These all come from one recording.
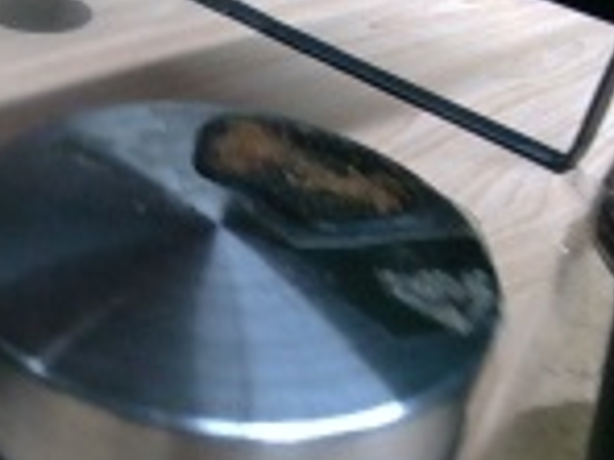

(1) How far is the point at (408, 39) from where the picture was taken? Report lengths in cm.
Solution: Somewhere near 34.0 cm.
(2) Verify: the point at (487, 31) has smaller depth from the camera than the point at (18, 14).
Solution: no
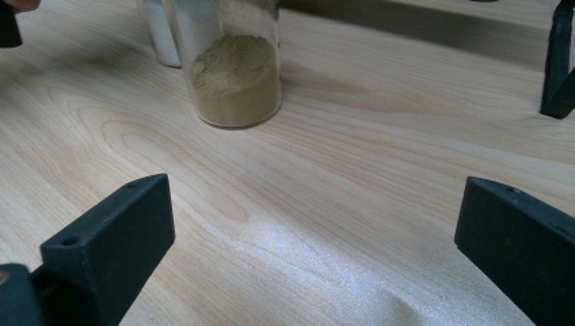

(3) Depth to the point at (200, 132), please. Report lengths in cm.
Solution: Somewhere near 15.2 cm.
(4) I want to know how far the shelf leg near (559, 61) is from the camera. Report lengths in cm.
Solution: Its depth is about 18.9 cm.
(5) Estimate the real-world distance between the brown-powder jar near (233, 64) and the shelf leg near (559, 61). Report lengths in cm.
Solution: Roughly 20.8 cm.
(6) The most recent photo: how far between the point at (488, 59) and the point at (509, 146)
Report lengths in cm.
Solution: Just about 9.0 cm.
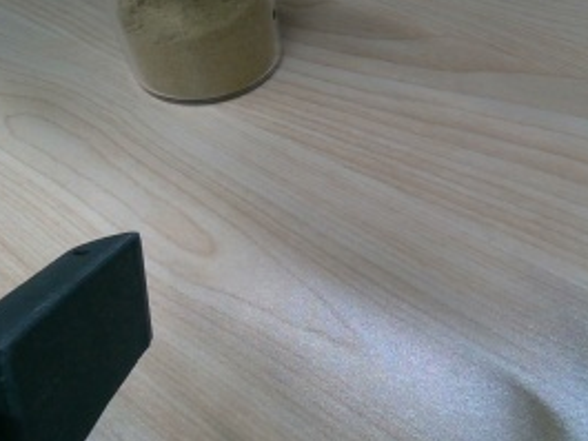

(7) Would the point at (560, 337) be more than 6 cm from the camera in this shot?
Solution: yes
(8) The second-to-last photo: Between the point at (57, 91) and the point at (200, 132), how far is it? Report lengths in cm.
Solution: Approximately 10.8 cm.
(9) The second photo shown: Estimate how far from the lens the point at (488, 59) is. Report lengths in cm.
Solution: Its depth is about 19.9 cm.
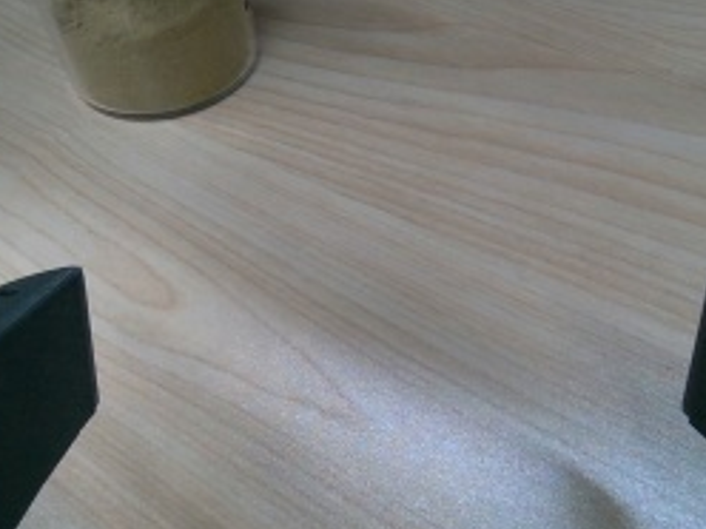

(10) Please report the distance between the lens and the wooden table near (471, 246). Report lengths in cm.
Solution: Depth: 12.3 cm.
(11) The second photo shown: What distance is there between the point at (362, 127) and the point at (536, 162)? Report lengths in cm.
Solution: roughly 7.9 cm
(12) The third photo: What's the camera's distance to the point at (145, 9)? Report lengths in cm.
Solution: 13.1 cm, roughly.
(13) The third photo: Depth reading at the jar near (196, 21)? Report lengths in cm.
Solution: The jar near (196, 21) sits about 13.2 cm away.
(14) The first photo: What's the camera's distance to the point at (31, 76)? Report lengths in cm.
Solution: Somewhere near 25.8 cm.
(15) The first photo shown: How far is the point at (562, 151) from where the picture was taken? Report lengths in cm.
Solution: Depth: 28.3 cm.
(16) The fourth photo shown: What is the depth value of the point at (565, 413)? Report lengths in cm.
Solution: About 10.1 cm.
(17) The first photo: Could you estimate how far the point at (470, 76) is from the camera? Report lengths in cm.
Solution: Close to 31.8 cm.
